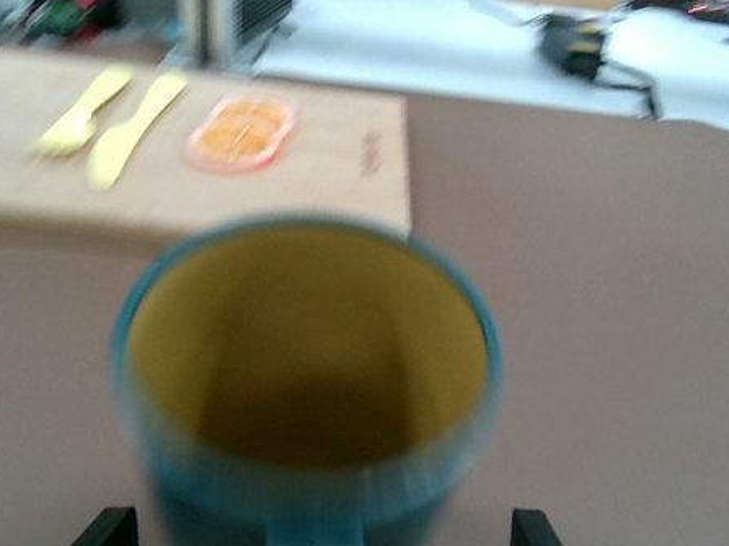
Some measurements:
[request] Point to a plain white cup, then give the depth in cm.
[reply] I can't find the plain white cup in this picture.
[request] How much is the distance from the spot at [607, 458] to the spot at [357, 38], in cm? Reply in plain English.
[reply] Looks like 60.6 centimeters.
[request] Please estimate how far the spot at [46, 74] lies from the spot at [491, 517]. [cm] Reply in plain English.
[reply] roughly 45.0 centimeters
